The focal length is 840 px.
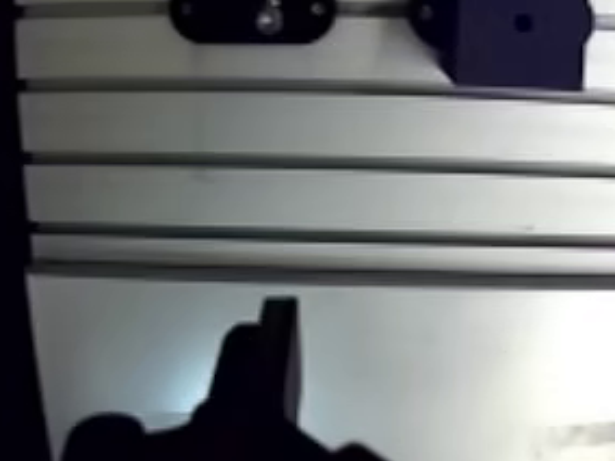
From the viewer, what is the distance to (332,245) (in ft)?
1.834

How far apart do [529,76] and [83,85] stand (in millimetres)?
289

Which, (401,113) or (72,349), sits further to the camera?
(72,349)

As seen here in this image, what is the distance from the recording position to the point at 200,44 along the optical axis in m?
0.522

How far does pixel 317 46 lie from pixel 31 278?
0.834ft

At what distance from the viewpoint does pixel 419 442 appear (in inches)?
23.32

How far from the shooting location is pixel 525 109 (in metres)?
0.523

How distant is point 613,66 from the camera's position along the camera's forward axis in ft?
1.675

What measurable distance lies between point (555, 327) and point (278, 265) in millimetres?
197

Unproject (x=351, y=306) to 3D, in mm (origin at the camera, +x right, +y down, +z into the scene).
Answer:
(30, 51, 560)

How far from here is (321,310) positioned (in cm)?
56.2

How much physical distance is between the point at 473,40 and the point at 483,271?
178mm

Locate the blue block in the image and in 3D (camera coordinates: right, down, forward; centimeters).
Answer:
(494, 40), at (10.3, -10.5, 44.3)

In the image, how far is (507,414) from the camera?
583 millimetres

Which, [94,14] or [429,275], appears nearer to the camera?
[94,14]

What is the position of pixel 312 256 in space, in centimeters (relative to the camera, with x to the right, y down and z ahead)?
(0.4, 1.7, 56.2)

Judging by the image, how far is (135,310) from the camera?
0.568 metres

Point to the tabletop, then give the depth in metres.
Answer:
[527,172], 0.539 metres

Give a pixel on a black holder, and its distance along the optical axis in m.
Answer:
[215, 7], 0.500 m
